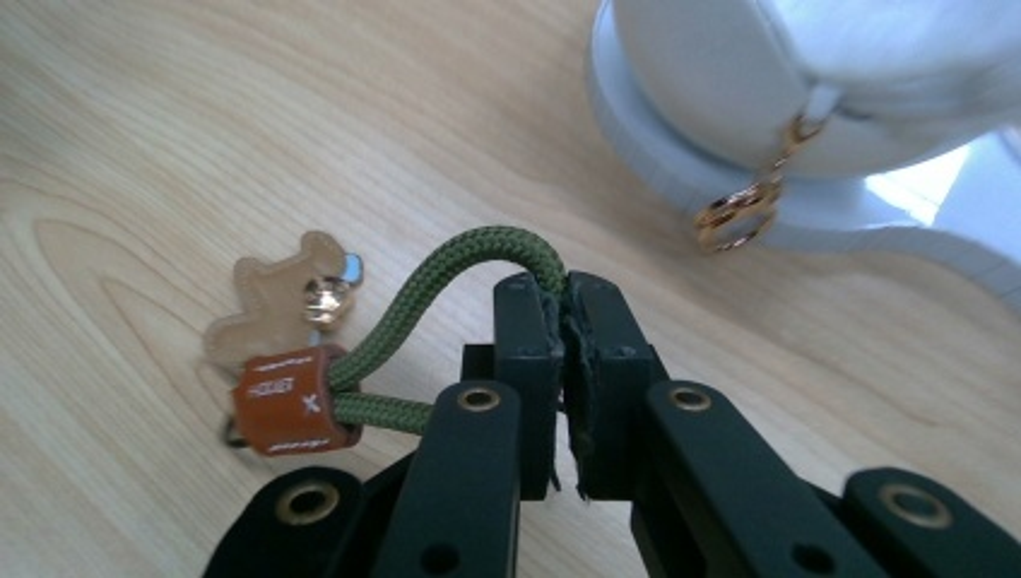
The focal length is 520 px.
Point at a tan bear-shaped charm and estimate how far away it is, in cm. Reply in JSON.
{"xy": [294, 295], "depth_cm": 18.0}
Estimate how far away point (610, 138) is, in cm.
21.4
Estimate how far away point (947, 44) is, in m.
0.11
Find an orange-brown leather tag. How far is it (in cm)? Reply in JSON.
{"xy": [285, 425], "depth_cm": 14.4}
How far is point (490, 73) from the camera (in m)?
0.23
